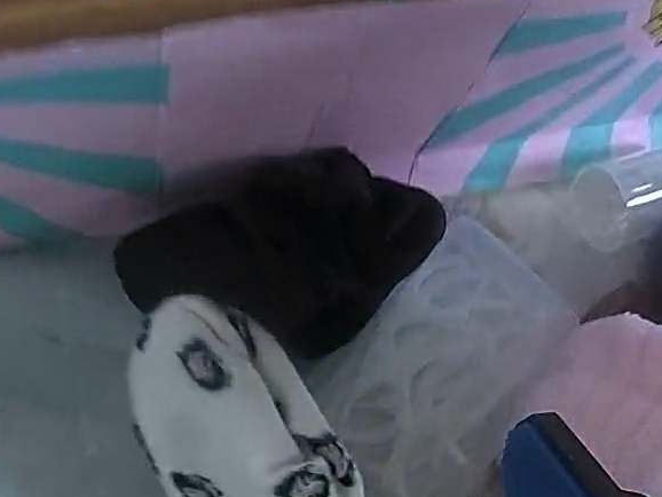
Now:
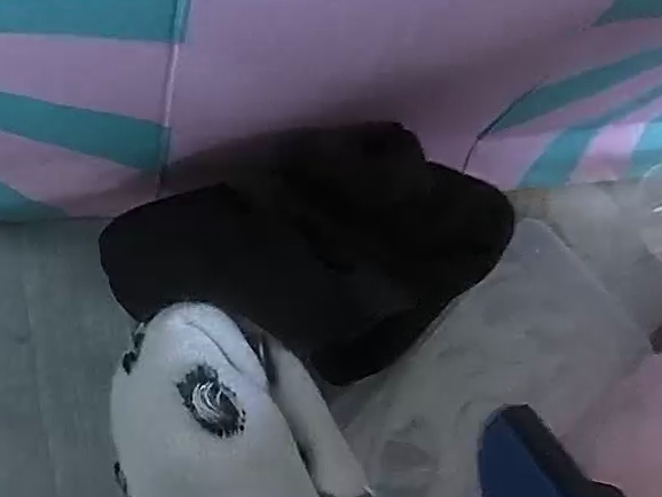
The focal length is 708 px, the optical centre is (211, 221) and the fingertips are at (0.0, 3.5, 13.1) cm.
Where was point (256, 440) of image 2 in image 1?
[240, 392]
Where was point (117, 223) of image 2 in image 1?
[126, 241]
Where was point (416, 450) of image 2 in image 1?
[383, 412]
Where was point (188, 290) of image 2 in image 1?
[184, 285]
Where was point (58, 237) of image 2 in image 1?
[80, 254]
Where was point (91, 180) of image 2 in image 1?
[102, 205]
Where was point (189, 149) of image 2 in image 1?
[179, 174]
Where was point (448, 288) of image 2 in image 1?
[394, 275]
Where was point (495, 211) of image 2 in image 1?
[430, 213]
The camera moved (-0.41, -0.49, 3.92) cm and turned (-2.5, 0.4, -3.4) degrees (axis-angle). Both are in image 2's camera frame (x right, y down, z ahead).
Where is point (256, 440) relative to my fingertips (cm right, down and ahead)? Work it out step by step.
Same point in image 1: (240, 392)
Lens distortion: small
With the camera's turn undone = (240, 392) rotated by (2.5, -0.4, 3.4) degrees = (226, 361)
Disparity in y = 361 - 440 = -79 px
Pixels from centre = 361 - 221 = 140 px
Depth = (focal length × move down - pixels from centre × move ahead) / disparity = (708 × (-0.49) - 140 × 3.92) / (-79) = (-346.92 - 548.8) / (-79) = -895.72 / (-79) = 11.3 cm
Right of the camera = (x - centre x) × depth / focal length = (256 - 211) × 11.3 / 708 = 0.7 cm
Down from the camera = (y - centre y) × depth / focal length = (440 - 221) × 11.3 / 708 = 3.5 cm
Offset = (right, down, depth) - fingertips = (0.7, 3.5, 11.3) - (0.0, 3.5, 13.1) = (0.7, 0.0, -1.8) cm
Is that point where the fingertips would close? yes
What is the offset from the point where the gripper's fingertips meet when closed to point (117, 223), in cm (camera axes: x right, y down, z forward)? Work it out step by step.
Same point in image 1: (126, 241)
Lens distortion: small
With the camera's turn undone = (126, 241) rotated by (2.5, -0.4, 3.4) degrees = (121, 205)
Disparity in y = 205 - 223 = -18 px
Pixels from centre = 205 - 221 = -16 px
Depth = (focal length × move down - pixels from centre × move ahead) / disparity = (708 × (-0.49) - (-16) × 3.92) / (-18) = (-346.92 - (-62.72)) / (-18) = -284.2 / (-18) = 15.8 cm
Right of the camera = (x - centre x) × depth / focal length = (117 - 211) × 15.8 / 708 = -2.1 cm
Down from the camera = (y - centre y) × depth / focal length = (223 - 221) × 15.8 / 708 = 0.0 cm
Offset = (right, down, depth) - fingertips = (-2.1, 0.0, 15.8) - (0.0, 3.5, 13.1) = (-2.1, -3.5, 2.7) cm
Is that point where the fingertips would close? no
